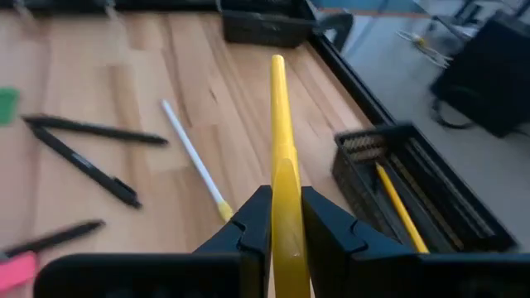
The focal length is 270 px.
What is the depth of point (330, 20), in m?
0.459
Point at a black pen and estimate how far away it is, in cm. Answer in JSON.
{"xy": [89, 226], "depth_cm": 21.9}
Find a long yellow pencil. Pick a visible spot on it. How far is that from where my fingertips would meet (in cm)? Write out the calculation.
Where the fingertips would meet: pixel (289, 196), depth ≈ 10.9 cm
Long yellow pencil: pixel (291, 272), depth ≈ 7.8 cm
Forward = object depth - fingertip depth = 7.8 - 10.9 = -3.1 cm
Right of the fingertips ≈ -0.2 cm
Down from the fingertips ≈ 1.7 cm
Distance = sqrt(forward^2 + right^2 + down^2) = sqrt((-3.1)^2 + (-0.2)^2 + 1.7^2) = 3.5 cm
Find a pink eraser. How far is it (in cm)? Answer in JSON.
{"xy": [19, 267], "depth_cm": 19.3}
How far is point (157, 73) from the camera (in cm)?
35.5
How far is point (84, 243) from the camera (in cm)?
21.7
